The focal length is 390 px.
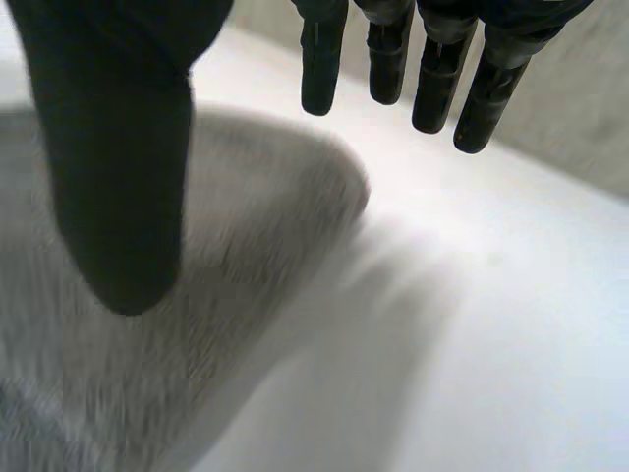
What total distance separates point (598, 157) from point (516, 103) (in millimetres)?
129

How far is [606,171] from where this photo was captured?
51.0 cm

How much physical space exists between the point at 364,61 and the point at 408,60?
0.268 feet

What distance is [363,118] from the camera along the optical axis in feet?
1.900

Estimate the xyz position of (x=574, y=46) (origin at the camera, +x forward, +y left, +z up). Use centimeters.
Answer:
(49.0, -33.7, 23.8)

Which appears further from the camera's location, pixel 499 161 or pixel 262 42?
pixel 262 42

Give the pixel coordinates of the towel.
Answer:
(257,217)

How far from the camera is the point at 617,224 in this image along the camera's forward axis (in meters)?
0.458

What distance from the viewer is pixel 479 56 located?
561mm

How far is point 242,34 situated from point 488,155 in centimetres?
53.2

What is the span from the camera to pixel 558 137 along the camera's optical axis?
0.531 meters

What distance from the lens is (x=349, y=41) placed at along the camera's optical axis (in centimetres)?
67.7

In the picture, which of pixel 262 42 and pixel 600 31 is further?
pixel 262 42

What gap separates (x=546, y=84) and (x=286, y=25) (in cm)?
47.5

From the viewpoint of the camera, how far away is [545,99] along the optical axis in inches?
20.73

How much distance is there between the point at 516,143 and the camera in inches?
22.29

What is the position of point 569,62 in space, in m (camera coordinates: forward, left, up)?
(0.499, -0.336, 0.222)
